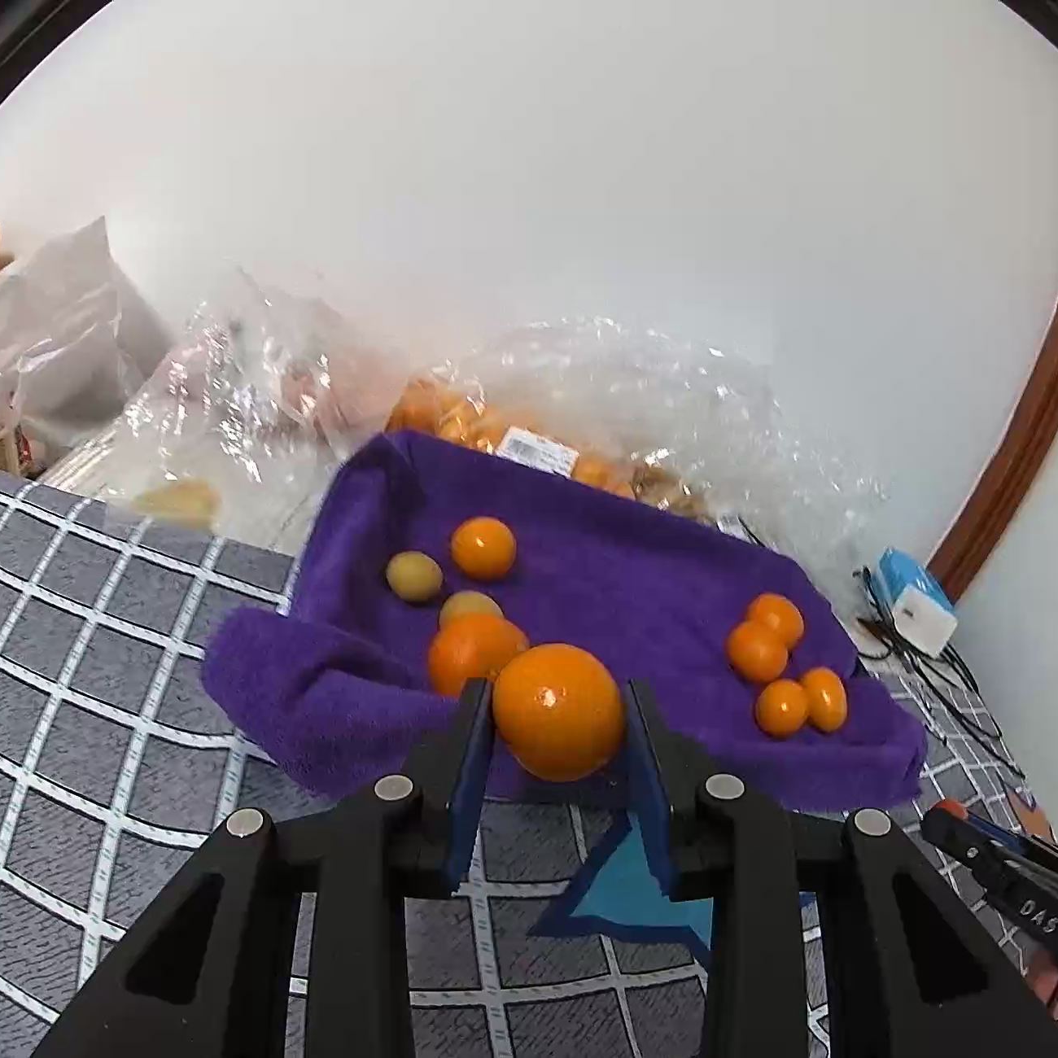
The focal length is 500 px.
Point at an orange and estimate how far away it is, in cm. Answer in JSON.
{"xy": [559, 710], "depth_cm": 10.3}
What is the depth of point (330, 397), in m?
0.282
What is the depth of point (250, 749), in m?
0.140
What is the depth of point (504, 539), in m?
0.256
